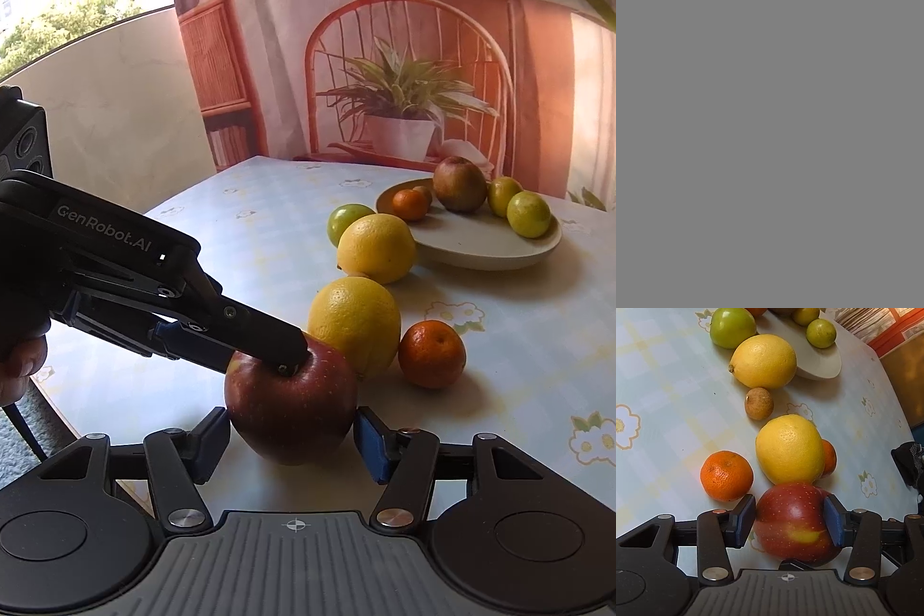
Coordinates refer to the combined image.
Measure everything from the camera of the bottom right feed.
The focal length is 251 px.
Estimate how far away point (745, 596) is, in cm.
5.1
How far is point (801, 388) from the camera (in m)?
0.310
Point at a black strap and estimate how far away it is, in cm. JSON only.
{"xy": [915, 466], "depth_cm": 43.2}
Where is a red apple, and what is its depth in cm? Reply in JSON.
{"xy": [793, 526], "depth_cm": 14.0}
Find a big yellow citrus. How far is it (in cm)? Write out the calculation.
Position in the image: (790, 449)
Edges: (761, 468), (820, 435)
Size in pixels = √((820 - 761)² + (468 - 435)²) = 68 px
Real size ≈ 5.3 cm
Depth = focal length · real size / size in pixels = 251 · 5.3 / 68 = 19.6 cm
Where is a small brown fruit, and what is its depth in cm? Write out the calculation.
Position in the image: (759, 403)
Edges: (759, 387), (759, 420)
Size in pixels = 420 - 387 = 33 px
Real size ≈ 3.0 cm
Depth = focal length · real size / size in pixels = 251 · 3.0 / 33 = 22.8 cm
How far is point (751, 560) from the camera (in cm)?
16.7
